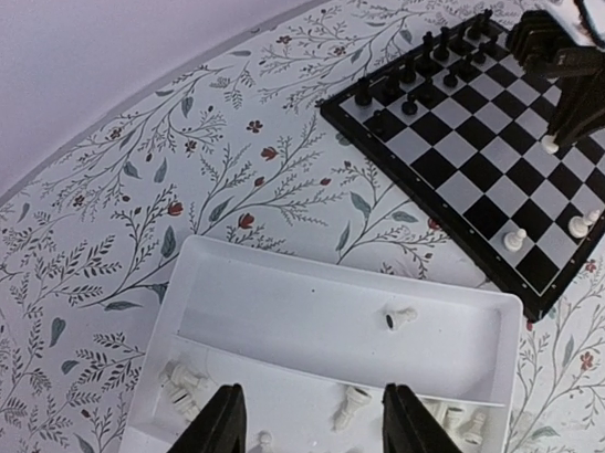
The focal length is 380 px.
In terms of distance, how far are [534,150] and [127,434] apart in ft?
1.414

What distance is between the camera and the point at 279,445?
25.0 cm

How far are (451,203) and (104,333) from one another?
1.075ft

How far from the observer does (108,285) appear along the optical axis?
32.3 cm

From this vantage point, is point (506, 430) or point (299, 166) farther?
point (299, 166)

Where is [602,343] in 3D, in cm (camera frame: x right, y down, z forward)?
(25.9, 10.5, 24.6)

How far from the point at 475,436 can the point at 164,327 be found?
0.250 metres

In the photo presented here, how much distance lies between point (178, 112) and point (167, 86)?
5.4 cm

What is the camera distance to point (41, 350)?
301 mm

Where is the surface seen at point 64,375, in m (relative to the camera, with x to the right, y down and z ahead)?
(-0.224, 0.142, 0.290)

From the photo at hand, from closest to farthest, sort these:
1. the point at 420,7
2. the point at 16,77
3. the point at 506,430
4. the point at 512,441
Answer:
1. the point at 506,430
2. the point at 512,441
3. the point at 16,77
4. the point at 420,7

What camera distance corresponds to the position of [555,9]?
0.138m

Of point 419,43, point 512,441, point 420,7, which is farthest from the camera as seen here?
point 420,7

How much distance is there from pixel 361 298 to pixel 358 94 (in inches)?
7.64

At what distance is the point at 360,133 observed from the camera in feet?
1.121

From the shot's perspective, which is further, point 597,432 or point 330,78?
point 330,78

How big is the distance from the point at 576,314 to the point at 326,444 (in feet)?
0.769

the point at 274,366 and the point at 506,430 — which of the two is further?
the point at 274,366

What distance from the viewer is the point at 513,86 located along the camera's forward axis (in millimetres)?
347

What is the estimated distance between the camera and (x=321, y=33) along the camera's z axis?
0.434 m

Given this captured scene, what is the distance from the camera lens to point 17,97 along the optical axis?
338mm

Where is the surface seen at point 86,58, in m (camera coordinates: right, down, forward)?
(-0.256, -0.195, 0.365)

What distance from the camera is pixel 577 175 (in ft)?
0.971
